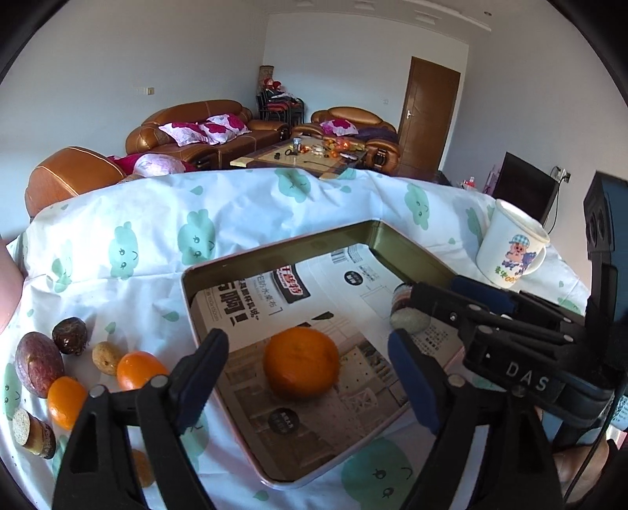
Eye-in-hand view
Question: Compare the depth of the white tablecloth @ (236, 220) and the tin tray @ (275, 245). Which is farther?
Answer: The white tablecloth.

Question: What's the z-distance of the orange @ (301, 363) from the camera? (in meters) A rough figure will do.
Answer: Roughly 0.12 m.

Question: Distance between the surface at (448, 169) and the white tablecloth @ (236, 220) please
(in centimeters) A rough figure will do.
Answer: Roughly 434 cm.

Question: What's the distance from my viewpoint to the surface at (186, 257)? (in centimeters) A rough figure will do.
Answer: Roughly 22 cm.

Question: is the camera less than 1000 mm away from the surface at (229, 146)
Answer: No.

